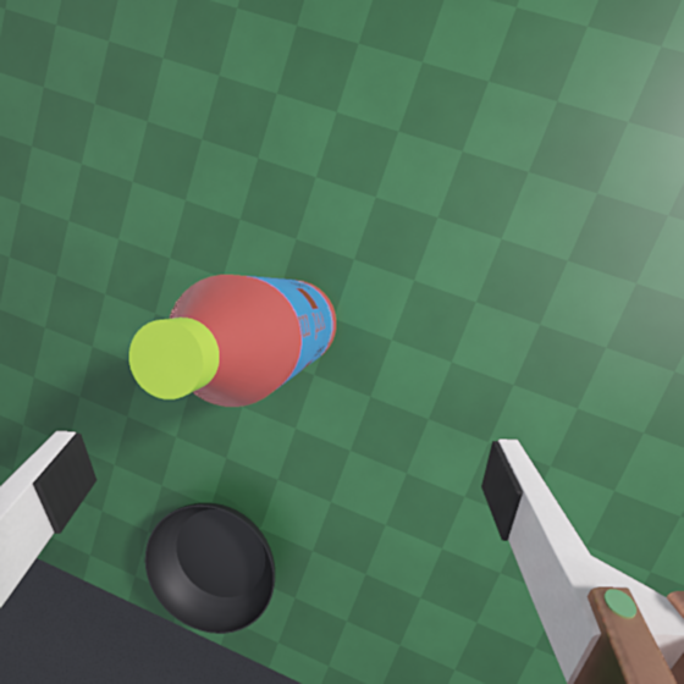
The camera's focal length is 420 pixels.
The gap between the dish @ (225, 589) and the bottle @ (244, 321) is 12 centimetres.
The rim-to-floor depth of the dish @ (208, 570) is 2 centimetres.
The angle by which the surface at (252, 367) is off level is 60 degrees.
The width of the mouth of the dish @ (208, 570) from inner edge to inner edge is 11 centimetres.
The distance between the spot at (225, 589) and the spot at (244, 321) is 30 centimetres.
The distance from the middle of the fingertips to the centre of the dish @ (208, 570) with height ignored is 22 centimetres.
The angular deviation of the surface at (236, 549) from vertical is 90 degrees.
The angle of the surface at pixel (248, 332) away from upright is 30 degrees.
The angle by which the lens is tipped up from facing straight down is 12 degrees.
